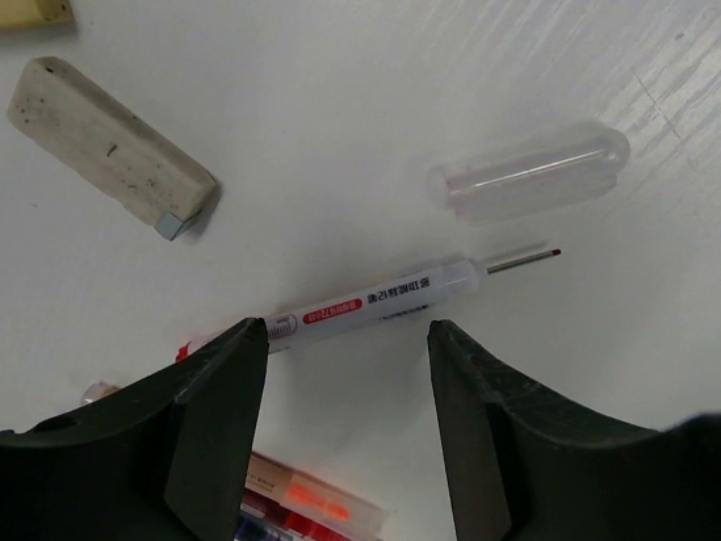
Camera-to-spot at [128, 120] range? 13.8 cm, roughly.
Give me the depth of the spot at [112, 172]. It's roughly 13.9 cm from the lens.
Quick sanity check: the spot at [564, 68] more than 30 cm out from the camera? no
Judge whether the spot at [325, 313] lies more than 31 cm away from the camera. no
The spot at [490, 255] and the spot at [133, 439]: which one is nearer to the camera? The spot at [133, 439] is closest.
The spot at [281, 100] — depth? It's about 13.5 cm away.
